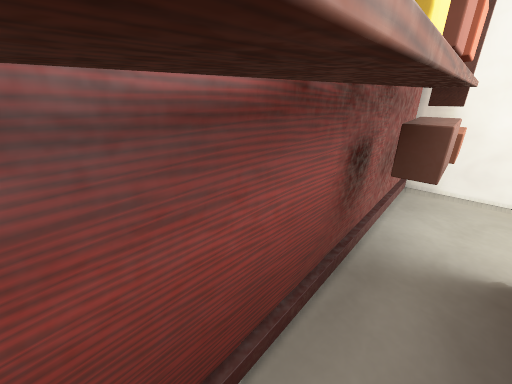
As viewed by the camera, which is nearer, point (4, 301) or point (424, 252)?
point (4, 301)

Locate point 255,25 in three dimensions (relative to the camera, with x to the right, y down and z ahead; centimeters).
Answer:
(0.0, -7.4, 10.4)

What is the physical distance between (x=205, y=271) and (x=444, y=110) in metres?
2.492

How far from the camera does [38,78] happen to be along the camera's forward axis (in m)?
0.304

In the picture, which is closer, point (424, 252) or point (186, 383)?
point (186, 383)

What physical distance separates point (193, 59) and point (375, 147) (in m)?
1.534

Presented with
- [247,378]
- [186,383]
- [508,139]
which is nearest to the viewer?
[186,383]

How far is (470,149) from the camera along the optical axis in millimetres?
2041

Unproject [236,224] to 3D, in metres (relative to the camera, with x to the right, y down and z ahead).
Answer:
(-0.055, 0.092, 0.670)

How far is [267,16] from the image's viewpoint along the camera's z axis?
3.63 inches

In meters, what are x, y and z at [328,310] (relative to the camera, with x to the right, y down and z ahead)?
(0.333, 0.544, 1.083)

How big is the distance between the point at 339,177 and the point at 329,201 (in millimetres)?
132

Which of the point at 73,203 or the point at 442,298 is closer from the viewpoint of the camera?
the point at 73,203

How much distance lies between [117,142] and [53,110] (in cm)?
8.8

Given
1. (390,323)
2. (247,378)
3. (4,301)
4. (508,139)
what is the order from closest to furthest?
1. (4,301)
2. (247,378)
3. (390,323)
4. (508,139)

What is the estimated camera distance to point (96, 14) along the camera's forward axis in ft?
0.288

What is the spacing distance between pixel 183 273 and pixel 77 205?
0.933 ft

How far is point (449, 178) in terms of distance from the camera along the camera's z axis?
219.7 centimetres

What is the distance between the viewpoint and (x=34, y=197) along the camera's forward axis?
330 millimetres

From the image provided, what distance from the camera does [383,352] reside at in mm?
906

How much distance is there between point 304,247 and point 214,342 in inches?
20.69

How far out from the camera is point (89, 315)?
1.402ft

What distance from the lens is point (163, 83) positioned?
0.422 meters
